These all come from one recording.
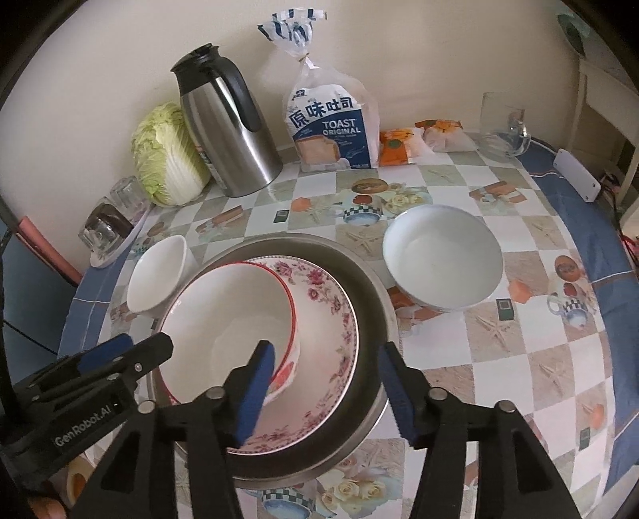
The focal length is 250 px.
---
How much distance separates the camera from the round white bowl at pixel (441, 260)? 0.223 meters
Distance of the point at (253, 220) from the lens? 0.352 meters
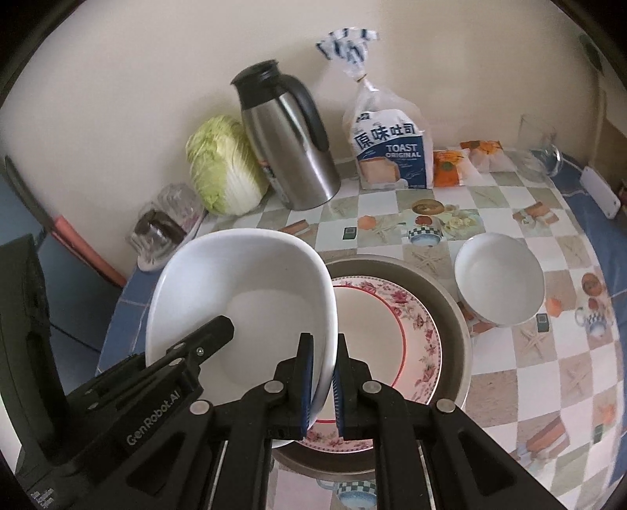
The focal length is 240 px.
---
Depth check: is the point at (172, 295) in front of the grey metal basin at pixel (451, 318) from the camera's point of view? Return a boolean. true
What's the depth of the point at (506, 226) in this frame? 0.278 meters
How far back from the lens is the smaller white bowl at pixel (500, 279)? 0.222 meters
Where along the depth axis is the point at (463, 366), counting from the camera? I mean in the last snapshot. 0.165 meters
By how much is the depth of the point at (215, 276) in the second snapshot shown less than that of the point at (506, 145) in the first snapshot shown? 0.153 meters
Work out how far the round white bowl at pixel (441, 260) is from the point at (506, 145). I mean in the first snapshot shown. 0.316 meters
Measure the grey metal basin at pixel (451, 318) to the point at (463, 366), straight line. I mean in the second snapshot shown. 0.047 meters
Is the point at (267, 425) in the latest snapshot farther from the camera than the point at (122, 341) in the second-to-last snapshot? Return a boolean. false
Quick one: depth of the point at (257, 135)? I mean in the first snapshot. 0.336 meters
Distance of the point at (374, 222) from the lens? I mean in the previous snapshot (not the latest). 0.299 meters
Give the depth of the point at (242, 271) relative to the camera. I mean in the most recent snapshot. 0.149 meters
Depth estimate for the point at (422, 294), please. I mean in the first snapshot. 0.208 meters
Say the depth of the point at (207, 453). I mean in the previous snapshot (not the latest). 0.047 meters
